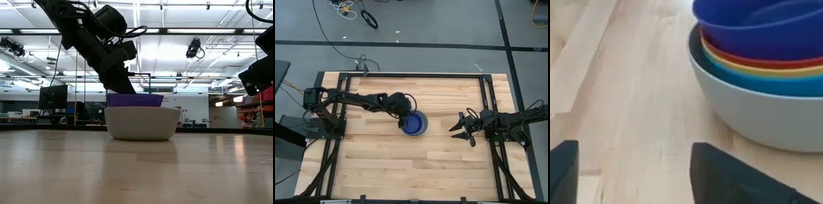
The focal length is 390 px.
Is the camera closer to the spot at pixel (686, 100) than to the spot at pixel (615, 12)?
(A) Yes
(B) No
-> A
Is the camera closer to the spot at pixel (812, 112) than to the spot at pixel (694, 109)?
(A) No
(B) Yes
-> B
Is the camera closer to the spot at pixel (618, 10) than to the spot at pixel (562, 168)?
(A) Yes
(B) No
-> B
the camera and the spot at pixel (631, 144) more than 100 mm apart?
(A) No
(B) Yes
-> B
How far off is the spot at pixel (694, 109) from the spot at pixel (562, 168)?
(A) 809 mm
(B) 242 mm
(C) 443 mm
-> B
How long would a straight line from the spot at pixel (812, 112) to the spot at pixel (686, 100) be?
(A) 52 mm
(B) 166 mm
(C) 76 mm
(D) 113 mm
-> D
